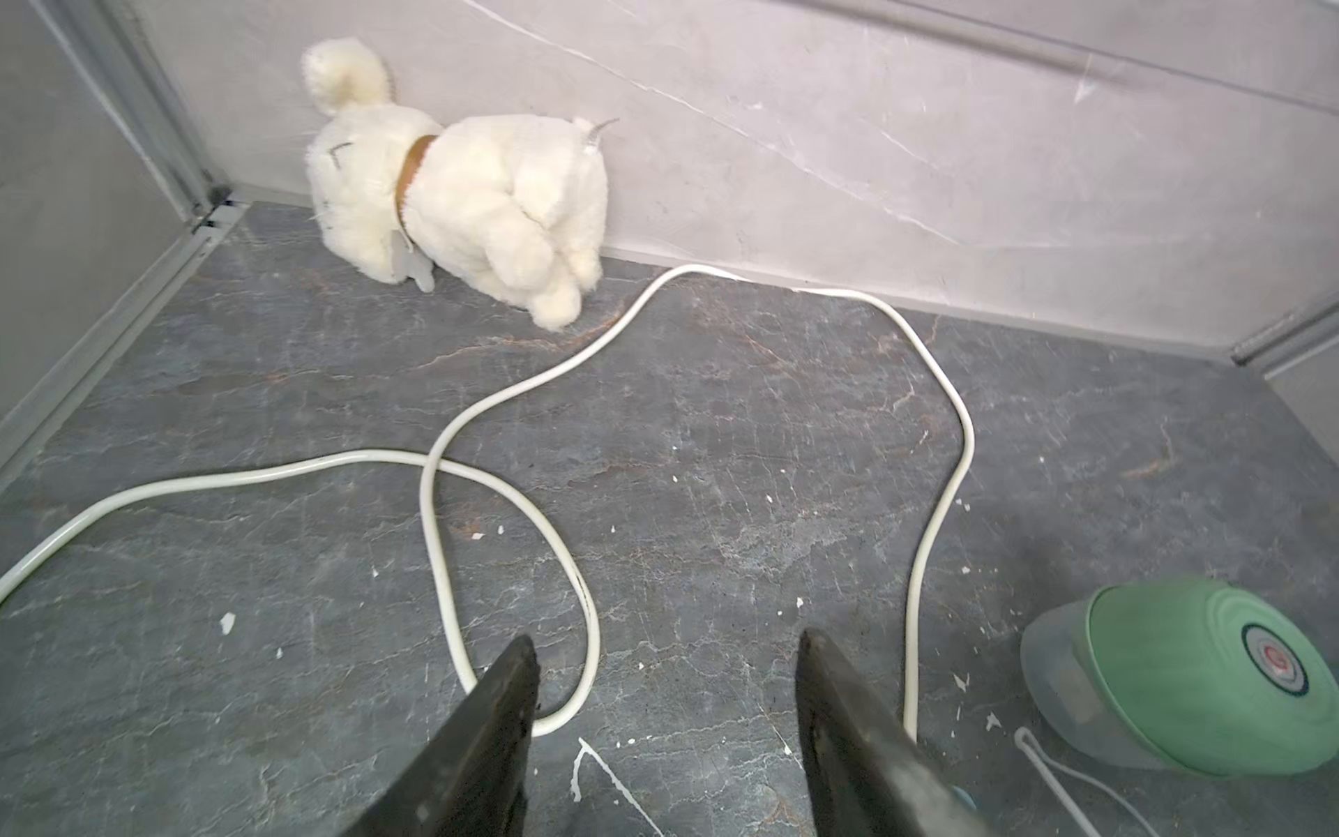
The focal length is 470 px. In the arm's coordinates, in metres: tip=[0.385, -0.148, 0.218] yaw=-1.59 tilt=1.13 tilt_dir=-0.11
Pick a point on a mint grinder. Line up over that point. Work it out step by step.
Mint grinder: pixel (1194, 674)
Where the gripper would land: (598, 740)
Offset right in the image ≈ 0.277 m
Offset up in the image ≈ 0.019 m
Image right, in the arm's axes = (cos(yaw), sin(yaw)) = (cos(-1.59), sin(-1.59)) = (-0.019, -1.000)
Image up, in the arm's axes = (-sin(yaw), cos(yaw)) = (1.000, -0.019)
Move = offset right * image right + offset up * image up = 0.277 * (-0.019, -1.000) + 0.019 * (1.000, -0.019) = (0.014, -0.277) m
Goal = tip + move = (0.385, -0.148) + (0.014, -0.277) = (0.399, -0.425) m
Length of the move = sqrt(0.014^2 + (-0.277)^2) = 0.277 m
Already lined up (within 0.02 m)? 0.277 >= 0.02, so no
